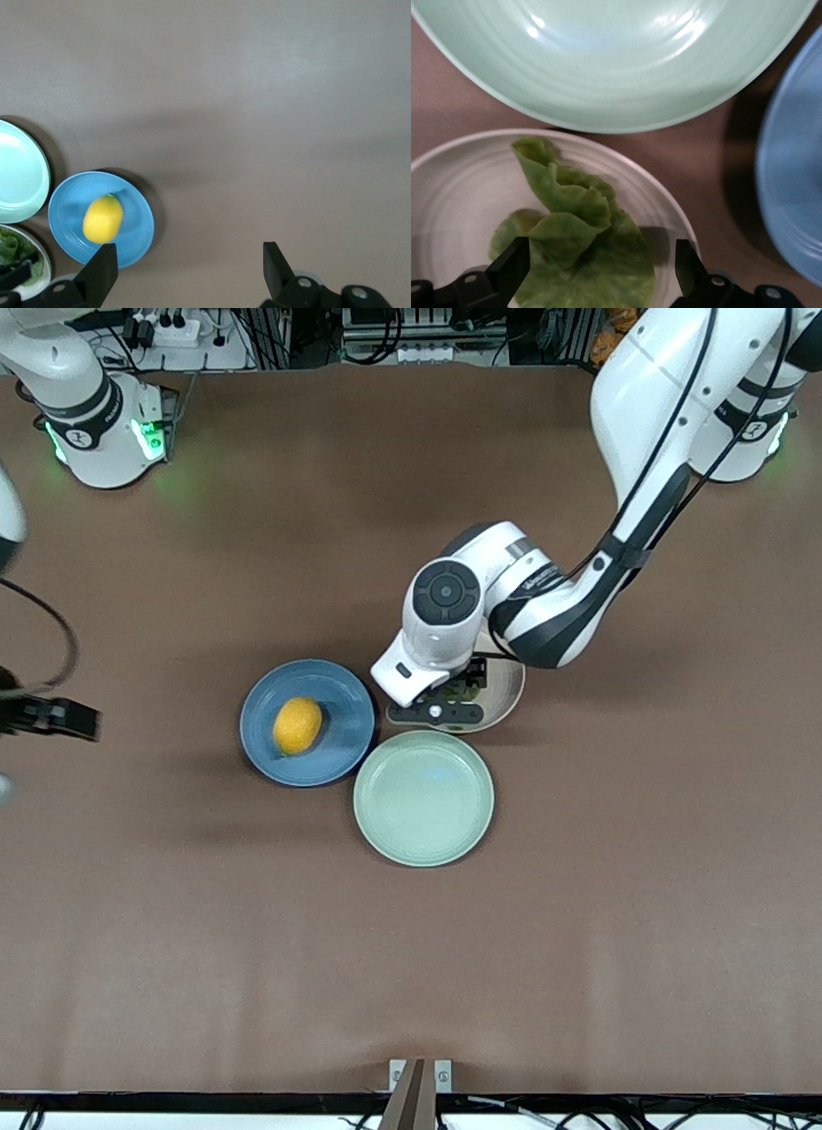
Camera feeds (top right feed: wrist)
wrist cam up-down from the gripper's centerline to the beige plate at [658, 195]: up by 4.2 centimeters
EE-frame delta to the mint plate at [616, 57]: right by 0.9 centimeters, up by 11.8 centimeters, back by 1.9 centimeters
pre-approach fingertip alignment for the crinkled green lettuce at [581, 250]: left by 1.1 centimeters, up by 0.9 centimeters
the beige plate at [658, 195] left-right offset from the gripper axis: right by 3.3 centimeters
